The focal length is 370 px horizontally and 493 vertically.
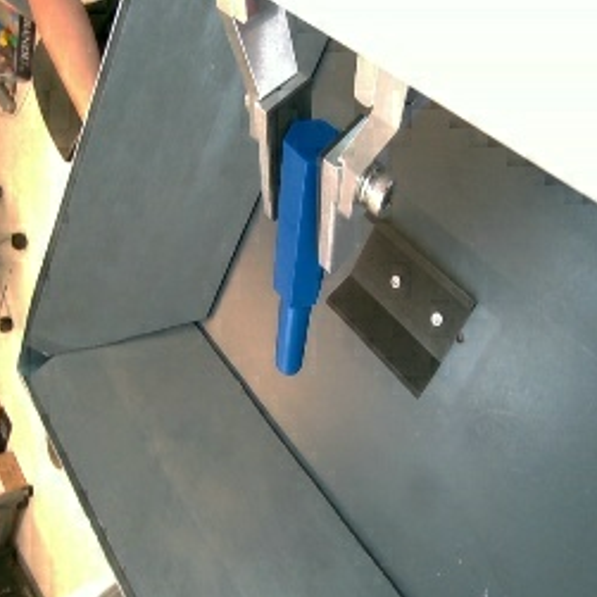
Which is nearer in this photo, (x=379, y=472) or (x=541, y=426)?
(x=541, y=426)

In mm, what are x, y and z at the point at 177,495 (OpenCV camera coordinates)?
(-140, 171, 423)

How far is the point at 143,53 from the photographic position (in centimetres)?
41.0

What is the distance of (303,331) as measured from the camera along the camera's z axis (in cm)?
18.1

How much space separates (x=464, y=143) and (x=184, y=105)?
31.2cm

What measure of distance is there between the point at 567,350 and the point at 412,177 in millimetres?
188

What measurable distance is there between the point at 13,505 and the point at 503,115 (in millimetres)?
2283

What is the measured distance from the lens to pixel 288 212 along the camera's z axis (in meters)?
0.140

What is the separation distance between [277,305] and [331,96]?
0.201 m

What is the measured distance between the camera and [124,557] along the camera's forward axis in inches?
15.40

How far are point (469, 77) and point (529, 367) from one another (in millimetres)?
345

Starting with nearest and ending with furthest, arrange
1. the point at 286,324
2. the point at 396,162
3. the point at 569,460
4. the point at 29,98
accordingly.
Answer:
the point at 286,324 → the point at 569,460 → the point at 396,162 → the point at 29,98

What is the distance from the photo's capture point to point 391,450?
40.4 centimetres

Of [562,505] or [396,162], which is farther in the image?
[396,162]

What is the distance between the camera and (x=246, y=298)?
1.619 feet

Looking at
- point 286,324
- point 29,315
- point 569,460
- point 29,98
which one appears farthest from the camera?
point 29,98

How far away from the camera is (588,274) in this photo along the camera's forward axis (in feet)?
1.073

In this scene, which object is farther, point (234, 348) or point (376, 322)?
point (234, 348)

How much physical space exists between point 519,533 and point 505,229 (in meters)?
0.215

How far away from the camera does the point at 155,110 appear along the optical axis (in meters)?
0.429

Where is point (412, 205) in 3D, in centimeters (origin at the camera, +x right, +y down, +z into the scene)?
(12.1, -7.4, 39.6)

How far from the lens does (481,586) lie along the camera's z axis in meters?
0.362

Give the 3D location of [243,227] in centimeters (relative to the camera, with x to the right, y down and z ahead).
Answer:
(-7.2, -7.0, 48.8)
